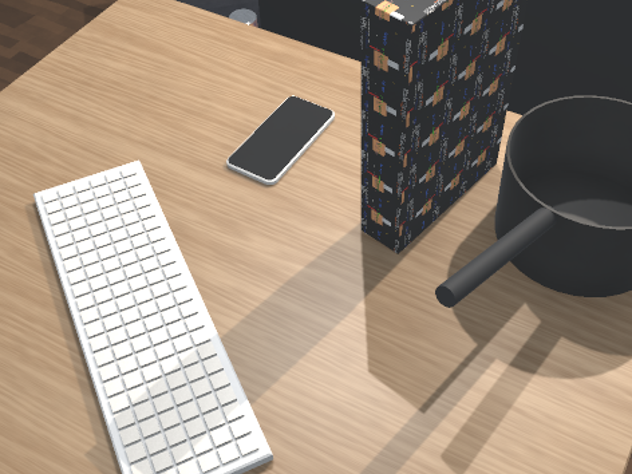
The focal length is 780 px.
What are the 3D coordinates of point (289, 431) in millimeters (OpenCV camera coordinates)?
(-25, 186, 739)

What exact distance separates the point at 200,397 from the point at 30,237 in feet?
1.025

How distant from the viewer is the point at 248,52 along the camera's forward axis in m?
1.130

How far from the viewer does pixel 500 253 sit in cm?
70.3

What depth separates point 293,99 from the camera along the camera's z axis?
104.6cm

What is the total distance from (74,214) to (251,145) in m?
0.230

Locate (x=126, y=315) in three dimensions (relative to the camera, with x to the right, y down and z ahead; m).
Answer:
(-0.197, 0.082, 0.817)

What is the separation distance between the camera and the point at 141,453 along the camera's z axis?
0.714 m

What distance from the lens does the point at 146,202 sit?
0.921 meters

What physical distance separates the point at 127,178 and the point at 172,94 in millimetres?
180

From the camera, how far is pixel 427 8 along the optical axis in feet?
2.176

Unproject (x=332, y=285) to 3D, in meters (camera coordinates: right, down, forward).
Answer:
(0.018, 0.054, 0.851)

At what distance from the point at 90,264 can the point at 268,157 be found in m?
0.254

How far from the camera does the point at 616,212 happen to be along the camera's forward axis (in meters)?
0.898

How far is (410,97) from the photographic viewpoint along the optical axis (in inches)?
27.90

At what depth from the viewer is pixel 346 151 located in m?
0.988
